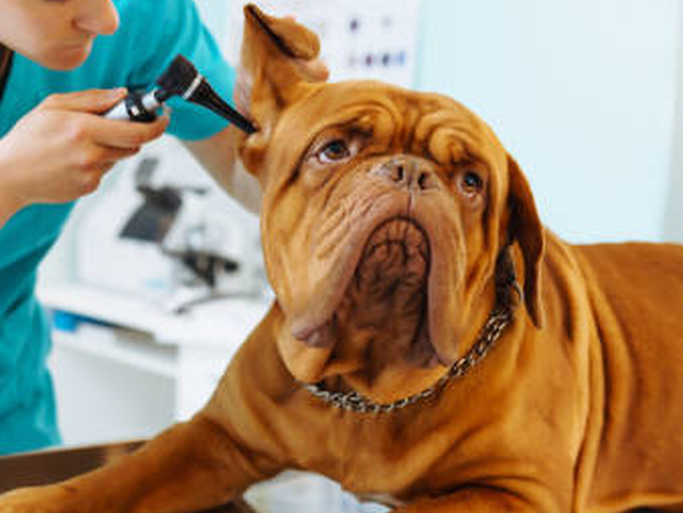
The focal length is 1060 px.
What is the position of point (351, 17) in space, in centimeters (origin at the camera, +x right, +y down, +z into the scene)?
(3, -69, 306)

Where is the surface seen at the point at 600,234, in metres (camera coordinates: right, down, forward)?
(0.59, -0.05, 2.52)

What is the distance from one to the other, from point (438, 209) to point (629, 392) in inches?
13.9

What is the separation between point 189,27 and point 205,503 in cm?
62

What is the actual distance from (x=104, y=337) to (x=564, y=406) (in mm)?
2380

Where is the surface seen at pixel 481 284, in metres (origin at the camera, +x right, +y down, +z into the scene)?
(0.11, 0.02, 0.86)

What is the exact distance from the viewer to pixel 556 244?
1041 mm

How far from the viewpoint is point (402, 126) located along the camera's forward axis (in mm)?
855

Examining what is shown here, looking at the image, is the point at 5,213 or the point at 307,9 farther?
the point at 307,9

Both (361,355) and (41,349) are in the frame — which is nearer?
(361,355)

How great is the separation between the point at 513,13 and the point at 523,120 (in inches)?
10.6

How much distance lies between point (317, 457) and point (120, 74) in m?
0.61

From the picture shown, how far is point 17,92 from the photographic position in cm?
118

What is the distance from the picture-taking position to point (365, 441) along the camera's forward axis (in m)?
0.90

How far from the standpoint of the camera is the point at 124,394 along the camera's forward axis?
3.41 meters

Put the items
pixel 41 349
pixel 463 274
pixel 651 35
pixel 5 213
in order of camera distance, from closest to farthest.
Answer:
pixel 463 274 → pixel 5 213 → pixel 41 349 → pixel 651 35

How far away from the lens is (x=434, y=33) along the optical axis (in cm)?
286

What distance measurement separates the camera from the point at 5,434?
51.0 inches

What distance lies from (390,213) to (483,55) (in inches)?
80.8

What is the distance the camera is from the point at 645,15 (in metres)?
2.41

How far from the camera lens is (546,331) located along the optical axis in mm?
951

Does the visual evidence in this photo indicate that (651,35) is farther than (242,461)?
Yes

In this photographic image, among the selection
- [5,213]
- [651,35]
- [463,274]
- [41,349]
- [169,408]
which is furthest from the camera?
[169,408]
